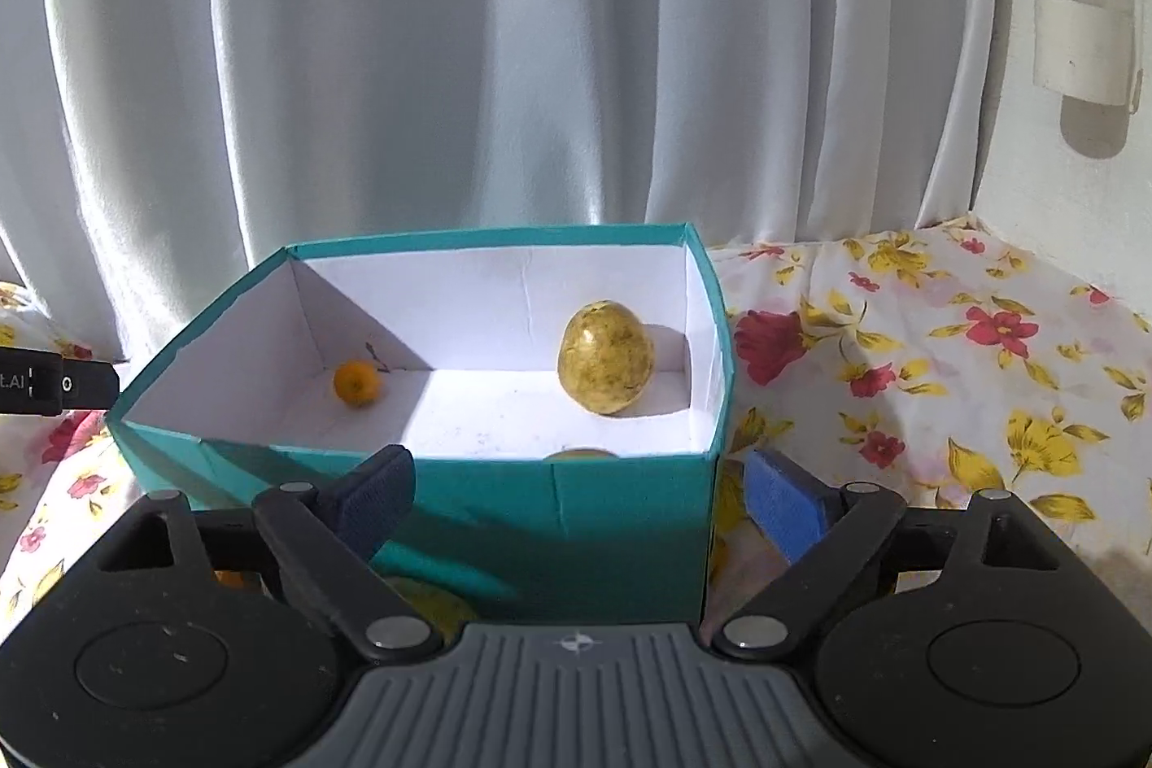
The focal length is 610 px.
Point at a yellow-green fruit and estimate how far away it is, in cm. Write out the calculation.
Position in the image: (607, 353)
Edges: (578, 403), (631, 312)
Span in pixels = √((631 - 578)² + (403 - 312)²) = 105 px
Physical span ≈ 6.2 cm
Depth = focal length · physical span / span in pixels = 610 · 6.2 / 105 = 36.0 cm
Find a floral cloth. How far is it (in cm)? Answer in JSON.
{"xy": [936, 364], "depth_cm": 37.5}
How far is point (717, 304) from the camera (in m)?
0.274
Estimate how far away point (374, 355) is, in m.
0.436
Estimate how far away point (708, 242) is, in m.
0.553
